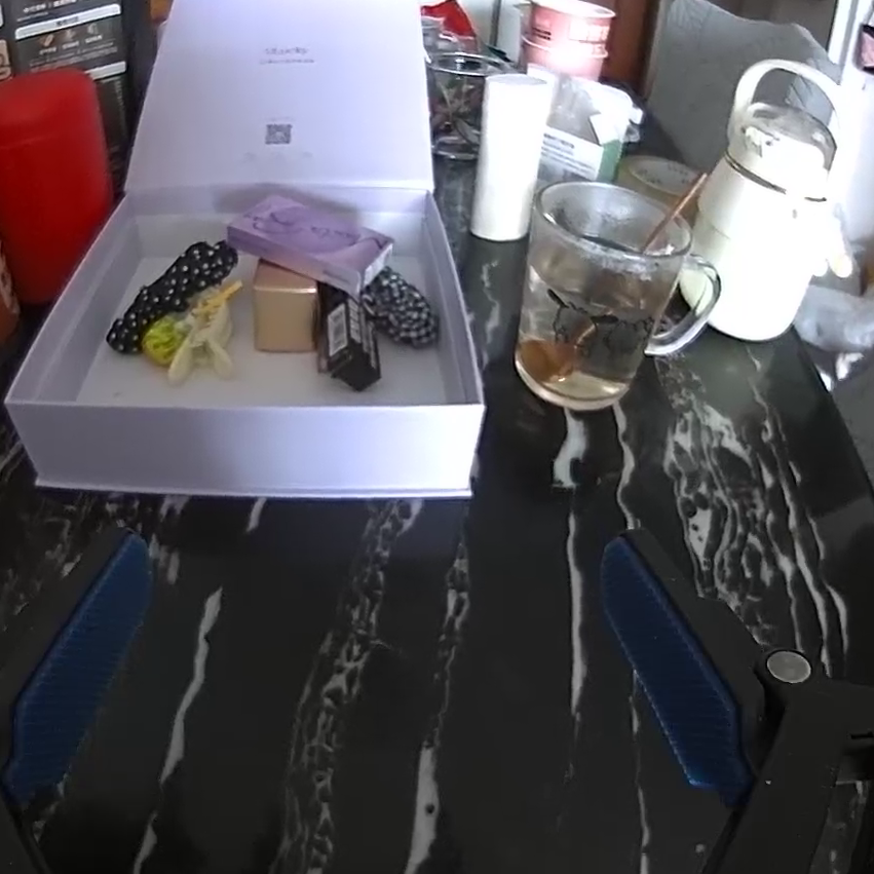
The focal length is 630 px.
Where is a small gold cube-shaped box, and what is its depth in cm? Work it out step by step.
Position in the image: (286, 318)
Edge pixels: (284, 269), (284, 352)
Size in the image = 352 - 269 = 83 px
True size ≈ 4.9 cm
Depth = focal length × true size / size in the image = 630 × 4.9 / 83 = 37.2 cm
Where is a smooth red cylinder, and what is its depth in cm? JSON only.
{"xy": [39, 185], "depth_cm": 35.4}
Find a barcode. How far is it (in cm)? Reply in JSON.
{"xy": [347, 339], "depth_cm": 33.6}
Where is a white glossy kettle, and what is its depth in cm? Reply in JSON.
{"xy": [771, 231], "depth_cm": 34.7}
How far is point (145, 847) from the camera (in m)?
0.16
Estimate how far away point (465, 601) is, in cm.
25.6
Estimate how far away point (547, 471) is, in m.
0.31
